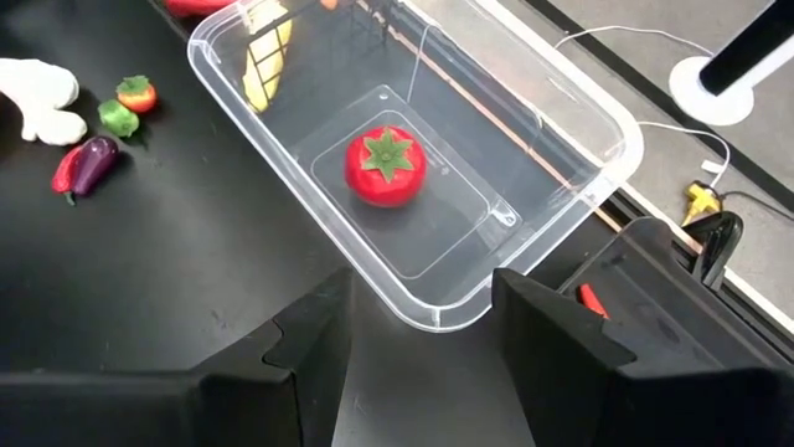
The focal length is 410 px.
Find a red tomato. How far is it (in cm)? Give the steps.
Location: (387, 160)
Endpoints: (345, 167), (426, 167)
Size in the image = 426 - 345 = 81 px
Actual size: about 6.7 cm
Depth = focal length * actual size / size in the image = 410 * 6.7 / 81 = 33.9 cm
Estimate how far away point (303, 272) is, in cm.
35.8
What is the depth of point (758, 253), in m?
1.251
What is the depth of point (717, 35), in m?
1.570
